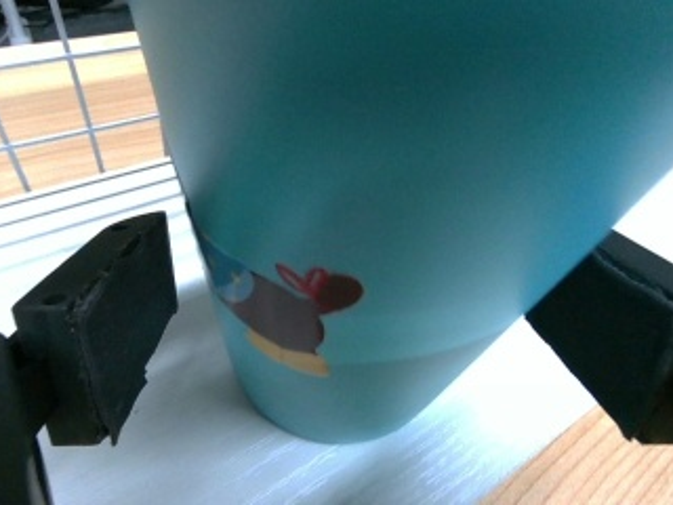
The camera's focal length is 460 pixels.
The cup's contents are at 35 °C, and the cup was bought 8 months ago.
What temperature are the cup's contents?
The cup's contents are at 35 °C.
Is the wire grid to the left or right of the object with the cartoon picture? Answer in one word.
Left
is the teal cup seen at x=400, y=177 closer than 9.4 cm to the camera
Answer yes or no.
yes
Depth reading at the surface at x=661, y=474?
13.3 cm or so.
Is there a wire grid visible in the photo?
Yes, a wire grid is visible at the upper left.
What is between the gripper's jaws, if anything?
A teal cup with a cartoon picture on it is between the jaws.
